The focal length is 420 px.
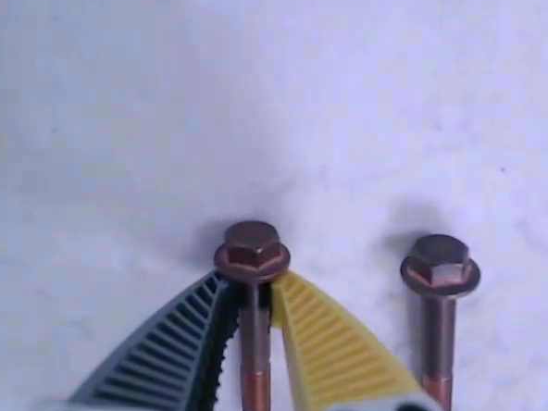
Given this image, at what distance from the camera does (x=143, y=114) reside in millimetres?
103

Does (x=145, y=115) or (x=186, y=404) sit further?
(x=145, y=115)

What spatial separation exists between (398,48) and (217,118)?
0.153 ft

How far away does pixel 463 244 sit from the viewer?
0.381 ft

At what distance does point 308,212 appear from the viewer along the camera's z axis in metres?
0.116

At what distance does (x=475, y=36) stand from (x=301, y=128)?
0.151ft

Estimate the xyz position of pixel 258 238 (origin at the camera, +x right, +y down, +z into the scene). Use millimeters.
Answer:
(-4, 9, 109)

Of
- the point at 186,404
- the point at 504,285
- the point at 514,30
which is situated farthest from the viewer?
the point at 504,285

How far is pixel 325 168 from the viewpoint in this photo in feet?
0.363

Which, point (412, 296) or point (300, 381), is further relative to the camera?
point (412, 296)

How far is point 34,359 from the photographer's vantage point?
130 mm

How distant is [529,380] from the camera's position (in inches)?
5.61

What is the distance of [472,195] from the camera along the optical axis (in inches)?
4.58

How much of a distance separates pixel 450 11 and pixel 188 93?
6.4 cm

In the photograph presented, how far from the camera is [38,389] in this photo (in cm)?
13.4

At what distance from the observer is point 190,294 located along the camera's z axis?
105mm

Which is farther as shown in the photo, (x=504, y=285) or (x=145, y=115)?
(x=504, y=285)

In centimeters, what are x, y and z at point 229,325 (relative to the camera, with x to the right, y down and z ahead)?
(-1.1, 3.0, 10.5)

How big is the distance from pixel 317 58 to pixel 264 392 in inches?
3.95

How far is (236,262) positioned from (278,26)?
2.29 inches

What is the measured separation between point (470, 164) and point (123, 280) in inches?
4.01

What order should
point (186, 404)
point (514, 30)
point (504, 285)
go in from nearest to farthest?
point (186, 404) → point (514, 30) → point (504, 285)

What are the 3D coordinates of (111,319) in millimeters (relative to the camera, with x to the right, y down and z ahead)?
(-49, 34, 126)
